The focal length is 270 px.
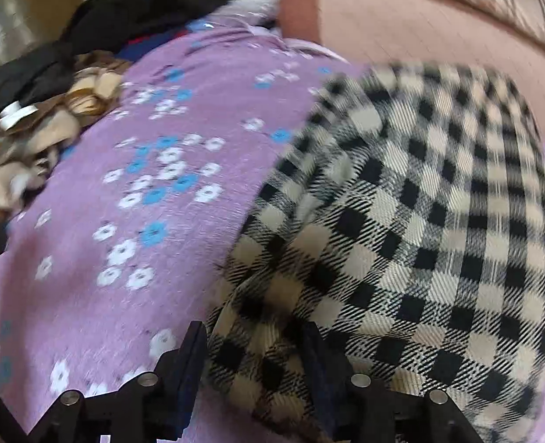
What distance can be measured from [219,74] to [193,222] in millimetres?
281

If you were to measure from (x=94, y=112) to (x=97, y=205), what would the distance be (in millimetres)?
222

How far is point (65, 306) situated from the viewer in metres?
0.170

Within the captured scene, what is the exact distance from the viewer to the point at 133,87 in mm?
379

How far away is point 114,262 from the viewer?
0.632 ft

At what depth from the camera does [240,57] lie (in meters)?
0.395

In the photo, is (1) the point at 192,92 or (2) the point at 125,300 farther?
(1) the point at 192,92

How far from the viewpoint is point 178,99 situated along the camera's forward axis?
1.111ft

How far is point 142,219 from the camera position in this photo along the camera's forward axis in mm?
217

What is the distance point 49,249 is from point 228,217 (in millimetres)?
196

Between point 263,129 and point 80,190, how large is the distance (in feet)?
0.710

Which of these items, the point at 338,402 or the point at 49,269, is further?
the point at 49,269

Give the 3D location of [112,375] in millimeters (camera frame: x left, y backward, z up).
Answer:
(107, -137, -101)

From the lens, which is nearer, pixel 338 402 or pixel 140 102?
pixel 338 402

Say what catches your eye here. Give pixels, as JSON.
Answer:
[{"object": "checked garment", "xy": [407, 237]}]

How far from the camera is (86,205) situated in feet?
0.777

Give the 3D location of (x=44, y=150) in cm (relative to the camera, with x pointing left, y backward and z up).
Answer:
(32.6, -28.3, 12.0)

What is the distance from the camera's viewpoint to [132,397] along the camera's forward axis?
0.055m
